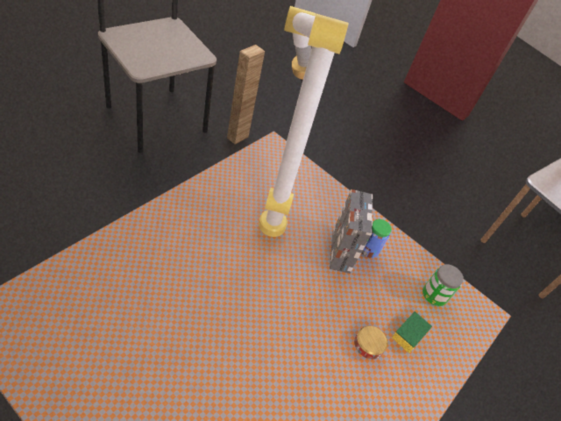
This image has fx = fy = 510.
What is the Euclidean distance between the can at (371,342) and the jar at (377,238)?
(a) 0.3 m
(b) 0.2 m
(a) 0.3 m
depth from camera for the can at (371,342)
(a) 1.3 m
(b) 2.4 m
(a) 1.3 m
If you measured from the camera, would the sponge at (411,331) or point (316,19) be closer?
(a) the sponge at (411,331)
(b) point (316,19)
(b) point (316,19)
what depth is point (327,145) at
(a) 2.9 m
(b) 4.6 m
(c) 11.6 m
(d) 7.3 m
(a) 2.9 m
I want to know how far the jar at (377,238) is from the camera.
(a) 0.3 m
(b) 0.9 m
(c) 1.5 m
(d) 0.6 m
(c) 1.5 m
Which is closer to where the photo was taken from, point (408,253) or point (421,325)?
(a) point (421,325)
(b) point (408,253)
(a) point (421,325)
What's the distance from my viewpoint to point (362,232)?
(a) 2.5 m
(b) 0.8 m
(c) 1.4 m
(c) 1.4 m
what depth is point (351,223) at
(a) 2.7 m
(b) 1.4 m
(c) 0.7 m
(b) 1.4 m
